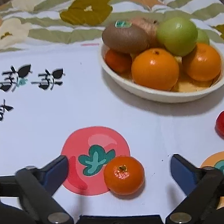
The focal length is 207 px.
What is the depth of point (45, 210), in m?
0.07
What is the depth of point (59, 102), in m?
0.27
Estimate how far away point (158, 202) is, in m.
0.18
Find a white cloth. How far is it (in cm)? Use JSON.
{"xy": [39, 135], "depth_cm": 23.7}
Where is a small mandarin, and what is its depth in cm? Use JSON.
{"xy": [124, 175], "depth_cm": 17.3}
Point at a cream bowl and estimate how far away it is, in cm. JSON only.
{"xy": [219, 82], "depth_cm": 24.5}
